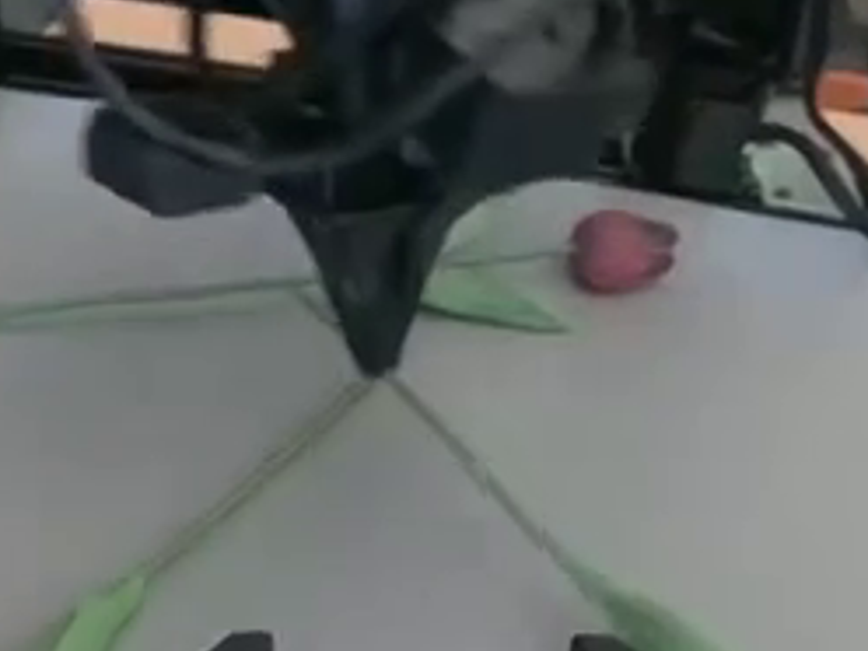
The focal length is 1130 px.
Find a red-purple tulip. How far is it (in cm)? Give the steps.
Position in the image: (617, 253)
Endpoints: (568, 253), (673, 253)
Apparent size = 673 − 568 = 105 px
Actual size ≈ 4.5 cm
Depth = focal length × actual size / apparent size = 1130 × 4.5 / 105 = 48.4 cm
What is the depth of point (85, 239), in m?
0.479
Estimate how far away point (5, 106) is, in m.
0.545
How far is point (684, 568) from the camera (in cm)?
37.5
